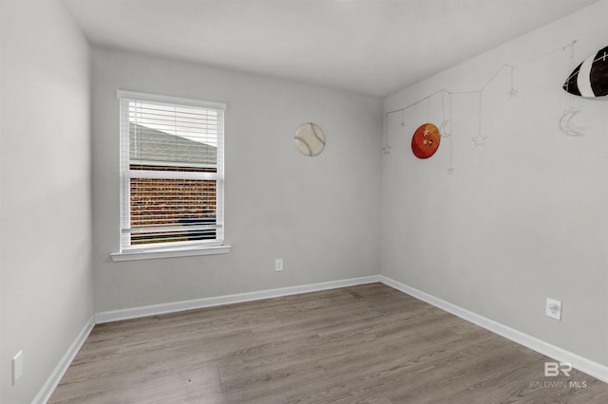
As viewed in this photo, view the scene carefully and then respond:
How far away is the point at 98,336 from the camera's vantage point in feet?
7.97

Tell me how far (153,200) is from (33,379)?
1.60m

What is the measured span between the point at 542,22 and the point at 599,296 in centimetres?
198

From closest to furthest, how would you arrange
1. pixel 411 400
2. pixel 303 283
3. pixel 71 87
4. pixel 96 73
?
pixel 411 400, pixel 71 87, pixel 96 73, pixel 303 283

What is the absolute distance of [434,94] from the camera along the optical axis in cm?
317

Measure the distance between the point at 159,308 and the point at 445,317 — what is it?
276 centimetres

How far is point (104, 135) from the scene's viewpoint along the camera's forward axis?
2.65m

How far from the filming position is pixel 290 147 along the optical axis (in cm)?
339

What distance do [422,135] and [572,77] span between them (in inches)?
53.3

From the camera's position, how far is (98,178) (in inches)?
104

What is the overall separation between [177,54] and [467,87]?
2.74 metres

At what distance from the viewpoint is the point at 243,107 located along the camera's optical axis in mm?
3148

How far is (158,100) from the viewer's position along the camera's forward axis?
280 centimetres

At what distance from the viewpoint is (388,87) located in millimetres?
3574

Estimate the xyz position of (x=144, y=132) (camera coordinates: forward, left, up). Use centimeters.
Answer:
(280, 150, 66)

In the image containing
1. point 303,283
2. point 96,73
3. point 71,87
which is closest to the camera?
point 71,87

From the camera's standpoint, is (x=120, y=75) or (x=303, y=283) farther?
(x=303, y=283)

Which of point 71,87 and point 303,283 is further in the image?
point 303,283

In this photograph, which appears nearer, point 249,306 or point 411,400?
point 411,400

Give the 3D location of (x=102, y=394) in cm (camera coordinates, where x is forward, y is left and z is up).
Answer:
(173, 118, -112)

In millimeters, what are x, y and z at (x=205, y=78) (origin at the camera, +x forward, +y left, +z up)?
(2992, 991, 1250)

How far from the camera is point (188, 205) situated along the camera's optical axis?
117 inches

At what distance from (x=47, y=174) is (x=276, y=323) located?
2019 millimetres
